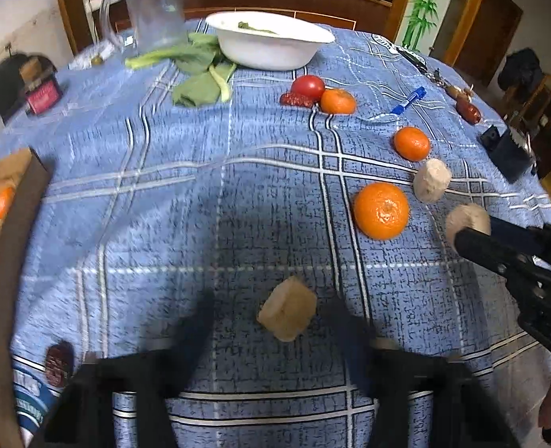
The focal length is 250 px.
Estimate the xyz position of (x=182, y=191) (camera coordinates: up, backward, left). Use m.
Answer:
(0.020, -0.142, 0.057)

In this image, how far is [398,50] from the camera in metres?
0.343

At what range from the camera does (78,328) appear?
101mm

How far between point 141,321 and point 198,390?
0.048 m

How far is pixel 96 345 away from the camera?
0.326 ft

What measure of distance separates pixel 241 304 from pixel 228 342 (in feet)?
0.070

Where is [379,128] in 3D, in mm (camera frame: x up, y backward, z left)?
(91, -206, -98)

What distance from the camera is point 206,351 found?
0.355 ft

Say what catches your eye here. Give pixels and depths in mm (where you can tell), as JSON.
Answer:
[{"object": "cardboard box", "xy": [14, 218]}, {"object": "beige chunk", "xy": [288, 314], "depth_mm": 103}]

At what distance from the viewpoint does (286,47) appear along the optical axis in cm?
20.0

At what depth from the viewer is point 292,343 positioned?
115 mm

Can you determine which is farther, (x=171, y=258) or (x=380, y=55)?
(x=380, y=55)

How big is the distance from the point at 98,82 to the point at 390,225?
39.0 cm

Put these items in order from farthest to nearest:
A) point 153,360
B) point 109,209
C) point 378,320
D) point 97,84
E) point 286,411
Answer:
point 97,84, point 109,209, point 378,320, point 286,411, point 153,360

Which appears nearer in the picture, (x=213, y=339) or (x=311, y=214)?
(x=213, y=339)

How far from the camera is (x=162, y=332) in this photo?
4.33 inches

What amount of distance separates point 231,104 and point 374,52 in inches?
12.08

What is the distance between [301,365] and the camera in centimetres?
11.0
